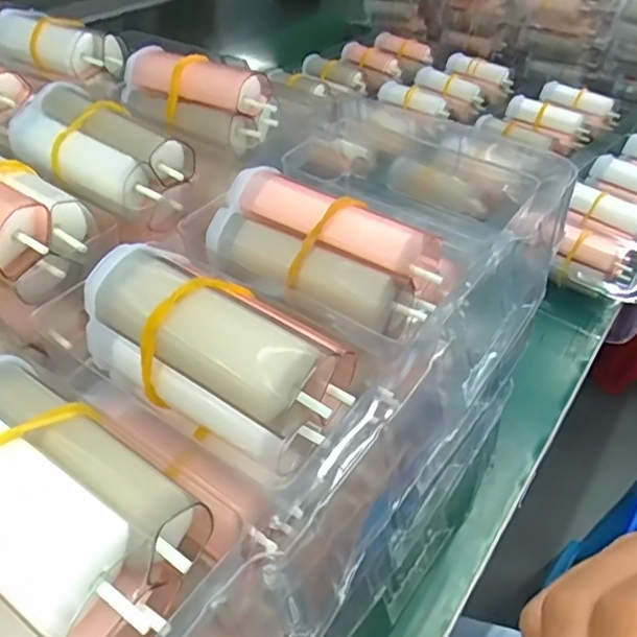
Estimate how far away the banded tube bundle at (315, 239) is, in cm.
17.1
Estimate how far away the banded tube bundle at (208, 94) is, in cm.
24.7
